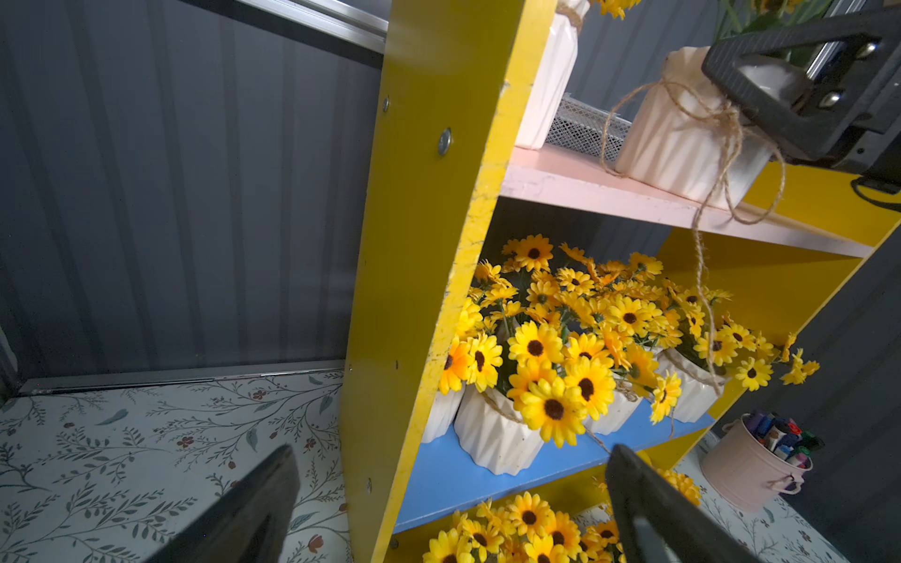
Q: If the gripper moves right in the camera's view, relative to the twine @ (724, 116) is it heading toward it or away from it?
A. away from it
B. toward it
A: B
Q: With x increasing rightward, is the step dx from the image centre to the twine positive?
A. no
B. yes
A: B
